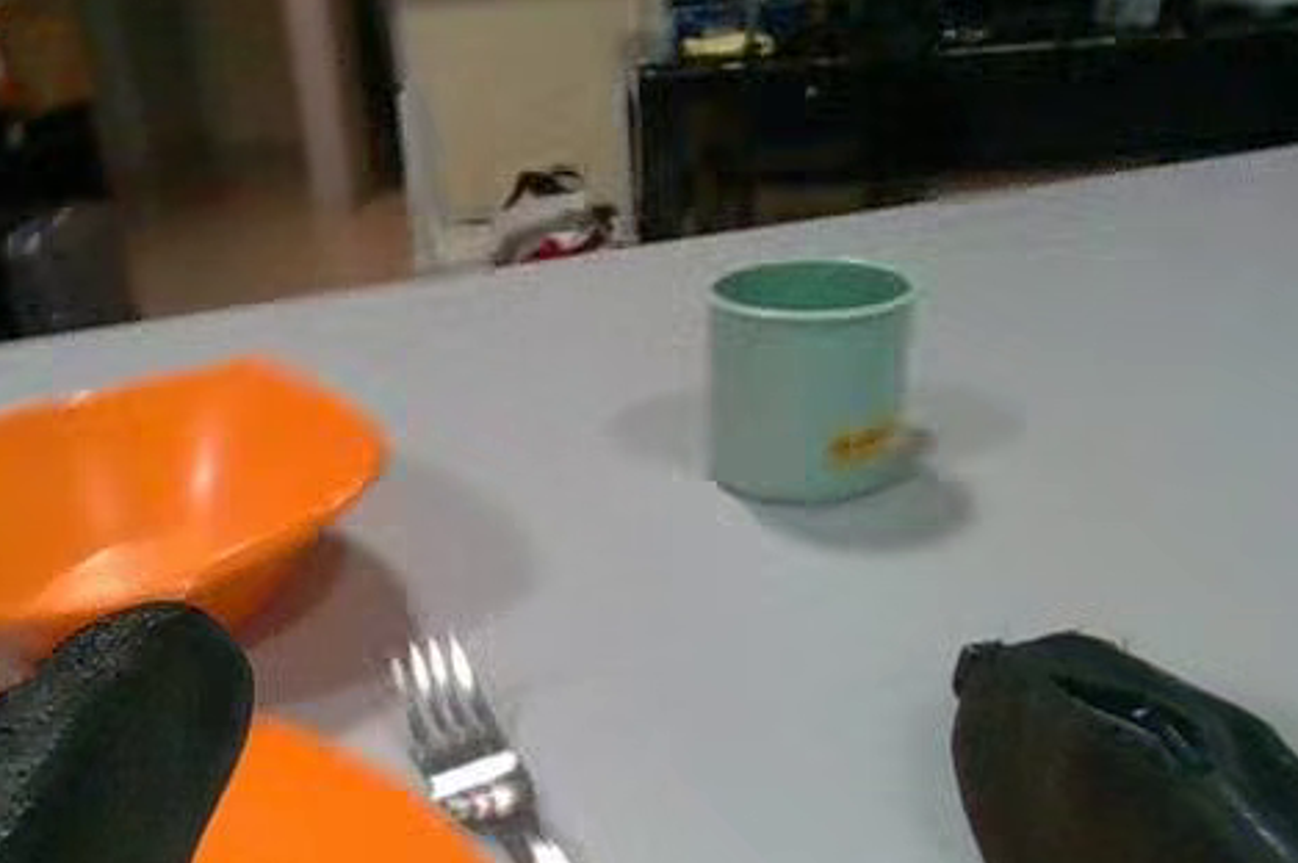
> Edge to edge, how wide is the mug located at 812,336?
6.8 centimetres
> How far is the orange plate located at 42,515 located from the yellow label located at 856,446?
30.0 centimetres
